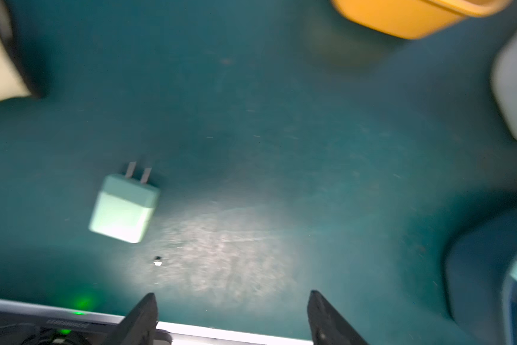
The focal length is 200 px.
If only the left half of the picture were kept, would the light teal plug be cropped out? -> no
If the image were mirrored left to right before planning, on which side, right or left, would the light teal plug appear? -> right
